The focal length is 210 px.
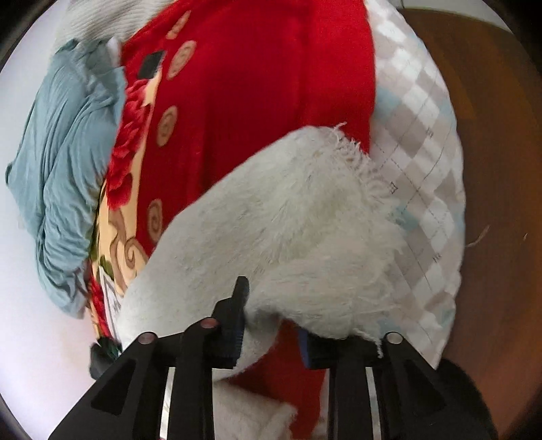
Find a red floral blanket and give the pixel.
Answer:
(254, 84)

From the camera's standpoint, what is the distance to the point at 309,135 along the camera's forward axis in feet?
0.36

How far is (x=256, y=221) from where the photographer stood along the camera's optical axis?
0.12 meters

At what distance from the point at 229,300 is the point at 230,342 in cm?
2.4

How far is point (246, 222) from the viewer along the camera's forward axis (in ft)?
0.41

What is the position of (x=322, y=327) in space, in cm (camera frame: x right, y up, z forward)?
(1.9, -3.9, 7.0)

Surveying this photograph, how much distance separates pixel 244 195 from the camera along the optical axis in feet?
0.41

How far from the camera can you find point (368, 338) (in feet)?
0.21

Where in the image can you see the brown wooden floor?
(491, 135)

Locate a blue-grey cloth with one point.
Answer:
(64,152)

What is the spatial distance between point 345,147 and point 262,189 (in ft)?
0.18

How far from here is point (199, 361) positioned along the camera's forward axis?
5.4 cm

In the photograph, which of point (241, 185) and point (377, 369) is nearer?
point (377, 369)

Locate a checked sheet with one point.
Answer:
(423,202)

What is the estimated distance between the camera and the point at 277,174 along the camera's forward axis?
0.384 ft

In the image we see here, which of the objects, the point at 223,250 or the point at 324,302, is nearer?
the point at 324,302

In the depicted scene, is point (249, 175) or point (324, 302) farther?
point (249, 175)

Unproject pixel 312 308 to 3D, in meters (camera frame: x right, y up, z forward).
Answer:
(0.016, -0.032, 0.073)

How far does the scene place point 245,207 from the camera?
4.90 inches
